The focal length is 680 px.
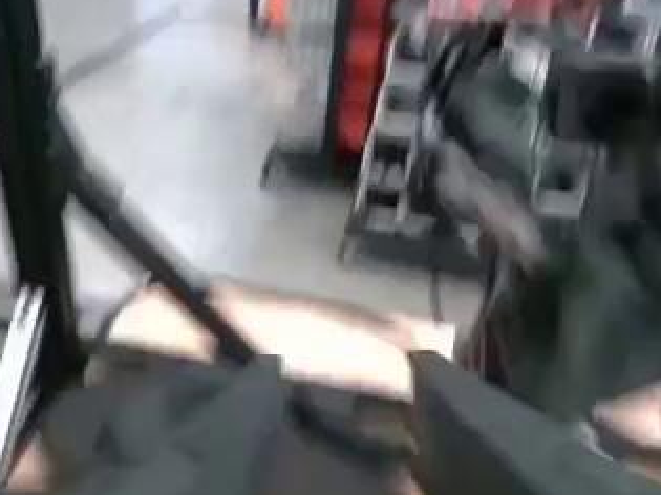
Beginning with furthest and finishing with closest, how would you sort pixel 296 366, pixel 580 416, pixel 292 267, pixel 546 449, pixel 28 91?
pixel 292 267
pixel 296 366
pixel 28 91
pixel 580 416
pixel 546 449

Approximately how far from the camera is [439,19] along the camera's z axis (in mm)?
1925

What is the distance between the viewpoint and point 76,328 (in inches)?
20.07

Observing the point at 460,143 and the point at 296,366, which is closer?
the point at 460,143

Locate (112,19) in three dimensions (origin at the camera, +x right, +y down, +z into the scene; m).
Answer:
(-1.284, -1.330, 3.889)

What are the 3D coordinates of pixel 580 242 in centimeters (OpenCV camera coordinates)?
(8.8, -0.2, 24.7)

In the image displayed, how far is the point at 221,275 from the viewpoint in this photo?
199.4 cm

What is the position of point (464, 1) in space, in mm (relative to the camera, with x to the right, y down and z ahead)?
(358, -667, 1880)

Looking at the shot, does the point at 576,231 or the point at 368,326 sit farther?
the point at 368,326

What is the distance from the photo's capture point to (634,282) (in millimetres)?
238

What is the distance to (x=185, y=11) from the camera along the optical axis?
420.9cm

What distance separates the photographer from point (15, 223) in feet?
1.458

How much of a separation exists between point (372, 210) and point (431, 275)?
0.922 feet

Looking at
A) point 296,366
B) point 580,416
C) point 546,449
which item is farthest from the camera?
point 296,366

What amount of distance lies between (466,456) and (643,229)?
190mm

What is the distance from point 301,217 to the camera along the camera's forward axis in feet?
7.604

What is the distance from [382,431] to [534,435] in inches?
17.77

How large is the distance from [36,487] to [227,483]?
0.457 meters

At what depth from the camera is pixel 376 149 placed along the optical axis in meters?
2.098

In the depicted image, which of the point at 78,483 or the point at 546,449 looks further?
the point at 78,483

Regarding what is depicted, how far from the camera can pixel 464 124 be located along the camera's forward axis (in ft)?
0.864

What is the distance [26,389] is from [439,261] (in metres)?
1.751

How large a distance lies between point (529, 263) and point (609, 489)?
198mm
